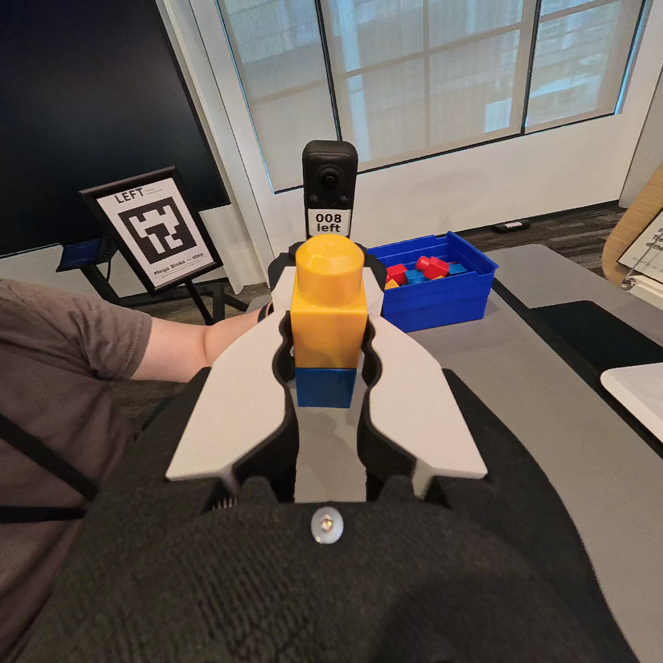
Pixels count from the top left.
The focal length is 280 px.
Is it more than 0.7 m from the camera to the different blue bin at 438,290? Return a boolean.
false
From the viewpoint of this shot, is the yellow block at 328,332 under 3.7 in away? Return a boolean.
false
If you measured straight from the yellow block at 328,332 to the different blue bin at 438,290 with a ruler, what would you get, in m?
approx. 0.382 m
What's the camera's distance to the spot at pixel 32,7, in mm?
approx. 979 mm
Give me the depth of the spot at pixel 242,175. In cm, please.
approx. 245.7 cm
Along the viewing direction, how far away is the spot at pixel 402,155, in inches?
approx. 99.3 in
